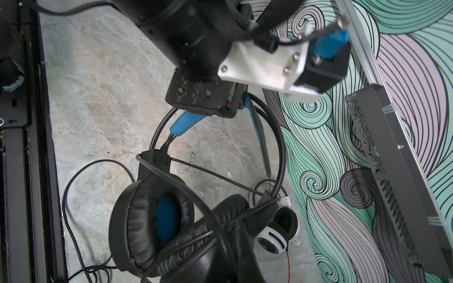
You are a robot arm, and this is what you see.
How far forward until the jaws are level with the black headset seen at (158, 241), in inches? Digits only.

1.3

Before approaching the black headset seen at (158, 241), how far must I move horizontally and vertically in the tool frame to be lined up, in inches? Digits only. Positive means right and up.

-2.7, -2.4

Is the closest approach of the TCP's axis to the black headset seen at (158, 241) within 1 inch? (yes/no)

no

